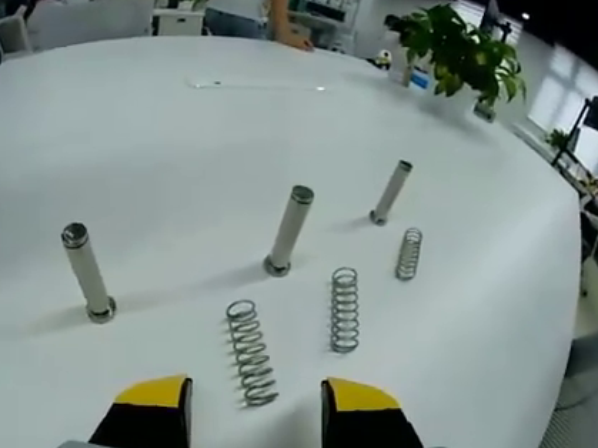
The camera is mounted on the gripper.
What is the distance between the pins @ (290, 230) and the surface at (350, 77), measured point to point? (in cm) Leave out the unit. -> 74.7
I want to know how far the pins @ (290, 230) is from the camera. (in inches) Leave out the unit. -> 6.3
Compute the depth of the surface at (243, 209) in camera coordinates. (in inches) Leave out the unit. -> 8.6
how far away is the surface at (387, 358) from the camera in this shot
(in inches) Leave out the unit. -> 6.2
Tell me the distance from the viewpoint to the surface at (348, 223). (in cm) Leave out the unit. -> 24.3
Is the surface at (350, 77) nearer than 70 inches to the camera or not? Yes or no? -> yes
